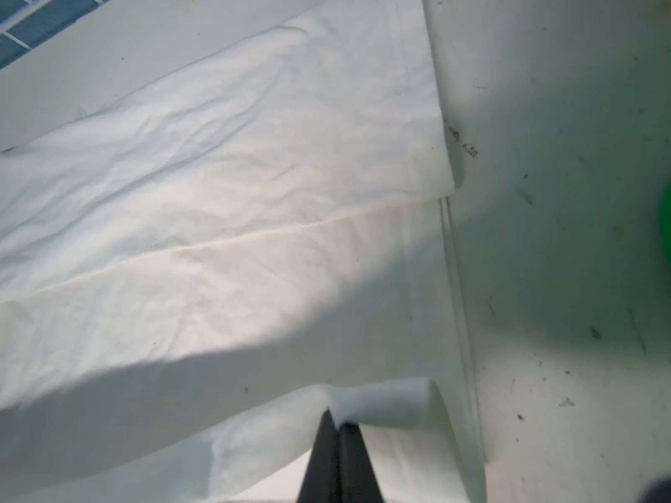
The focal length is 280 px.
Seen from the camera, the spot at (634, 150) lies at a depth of 13.4 centimetres.
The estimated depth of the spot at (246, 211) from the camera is 19.1 centimetres.
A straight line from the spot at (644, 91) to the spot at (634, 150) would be 2.7 centimetres long.
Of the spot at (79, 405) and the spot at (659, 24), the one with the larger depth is the spot at (79, 405).
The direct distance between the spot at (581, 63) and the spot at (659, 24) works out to 3.3 centimetres.
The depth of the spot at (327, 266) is 17.0 centimetres.
